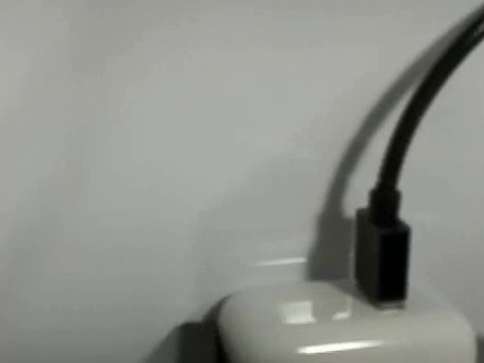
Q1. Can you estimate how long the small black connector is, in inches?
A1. 0.6 inches

